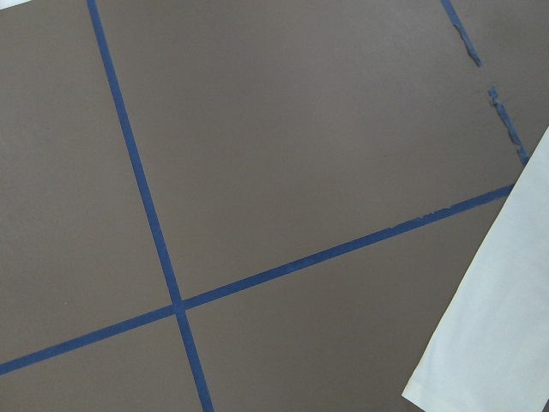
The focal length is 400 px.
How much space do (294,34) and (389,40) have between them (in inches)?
4.33

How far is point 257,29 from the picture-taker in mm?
466

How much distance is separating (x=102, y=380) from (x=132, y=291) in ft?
0.289

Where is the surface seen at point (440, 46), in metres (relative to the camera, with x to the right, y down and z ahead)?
(0.192, -0.188, 0.462)

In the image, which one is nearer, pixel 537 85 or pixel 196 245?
pixel 196 245

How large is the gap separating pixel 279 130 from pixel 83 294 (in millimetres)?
265

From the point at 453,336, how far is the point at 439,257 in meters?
0.078

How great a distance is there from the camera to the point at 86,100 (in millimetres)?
447

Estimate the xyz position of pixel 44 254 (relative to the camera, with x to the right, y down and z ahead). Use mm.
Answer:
(-238, 48, 411)

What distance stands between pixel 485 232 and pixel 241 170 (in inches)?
10.42

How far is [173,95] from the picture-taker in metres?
0.449

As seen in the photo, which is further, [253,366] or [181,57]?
[181,57]

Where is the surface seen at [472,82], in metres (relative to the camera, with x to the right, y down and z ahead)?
(0.224, -0.143, 0.453)

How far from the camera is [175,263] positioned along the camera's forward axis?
41.0 cm

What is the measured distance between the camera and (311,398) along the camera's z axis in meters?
0.383

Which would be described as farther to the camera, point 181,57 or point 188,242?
point 181,57

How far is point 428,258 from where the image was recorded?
411 millimetres

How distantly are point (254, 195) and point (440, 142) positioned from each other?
21.2 cm

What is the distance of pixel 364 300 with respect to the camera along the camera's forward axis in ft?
1.321

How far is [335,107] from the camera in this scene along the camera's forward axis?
44.6 centimetres

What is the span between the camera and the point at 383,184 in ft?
1.403
